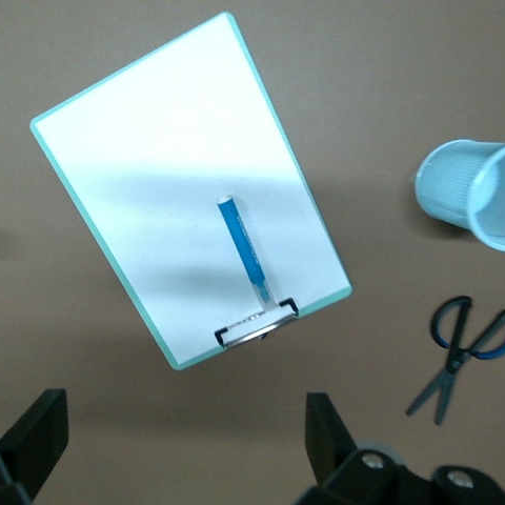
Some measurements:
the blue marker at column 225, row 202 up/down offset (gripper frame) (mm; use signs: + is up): 82
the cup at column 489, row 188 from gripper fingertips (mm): 394
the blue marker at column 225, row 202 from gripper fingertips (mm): 267
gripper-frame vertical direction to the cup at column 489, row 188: up
